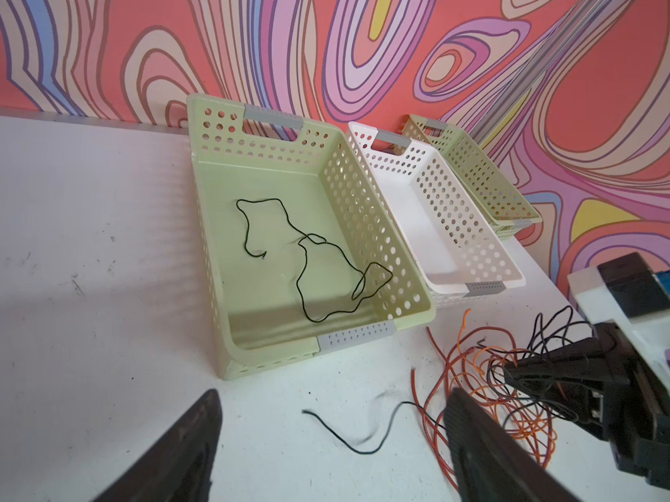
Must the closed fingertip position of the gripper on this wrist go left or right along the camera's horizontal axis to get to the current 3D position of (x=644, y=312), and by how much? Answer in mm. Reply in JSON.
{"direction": "right", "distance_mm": 209}

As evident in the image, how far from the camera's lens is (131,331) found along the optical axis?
23.6 cm

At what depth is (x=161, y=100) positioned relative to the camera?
0.385 m

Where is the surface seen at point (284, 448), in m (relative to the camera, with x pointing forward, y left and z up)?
(0.237, 0.043, -0.155)

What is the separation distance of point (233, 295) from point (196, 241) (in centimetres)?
7.5

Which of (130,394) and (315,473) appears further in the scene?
(315,473)

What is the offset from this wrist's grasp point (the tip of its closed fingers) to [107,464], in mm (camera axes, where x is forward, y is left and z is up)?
(94, 151, -84)

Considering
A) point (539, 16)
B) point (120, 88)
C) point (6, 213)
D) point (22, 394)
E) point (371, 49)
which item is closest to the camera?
point (22, 394)

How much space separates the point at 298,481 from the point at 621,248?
74.6cm

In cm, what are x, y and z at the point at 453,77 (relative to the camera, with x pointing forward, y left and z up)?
(60.1, -25.4, 35.1)

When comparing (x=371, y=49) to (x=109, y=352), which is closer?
(x=109, y=352)

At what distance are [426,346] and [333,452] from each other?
174 mm

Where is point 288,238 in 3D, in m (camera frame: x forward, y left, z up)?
(0.363, 0.060, 0.015)

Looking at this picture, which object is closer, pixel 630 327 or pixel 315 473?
pixel 630 327

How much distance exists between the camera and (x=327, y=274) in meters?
0.358

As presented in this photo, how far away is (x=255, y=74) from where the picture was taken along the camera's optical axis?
0.418 meters

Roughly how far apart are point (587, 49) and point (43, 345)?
0.971m

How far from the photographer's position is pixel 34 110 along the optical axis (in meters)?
0.330

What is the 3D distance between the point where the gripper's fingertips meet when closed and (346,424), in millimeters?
205

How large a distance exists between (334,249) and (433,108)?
46.3cm

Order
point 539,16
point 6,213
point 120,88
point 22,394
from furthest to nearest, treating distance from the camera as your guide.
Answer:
point 539,16, point 120,88, point 6,213, point 22,394

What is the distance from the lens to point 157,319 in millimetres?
249

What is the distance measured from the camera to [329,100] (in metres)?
0.509

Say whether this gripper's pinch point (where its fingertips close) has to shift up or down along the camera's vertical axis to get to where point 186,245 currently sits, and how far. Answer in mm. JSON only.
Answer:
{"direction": "up", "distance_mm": 55}

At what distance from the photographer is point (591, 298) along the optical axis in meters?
0.207

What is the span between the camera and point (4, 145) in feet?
0.907

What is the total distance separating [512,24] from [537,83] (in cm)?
18.0
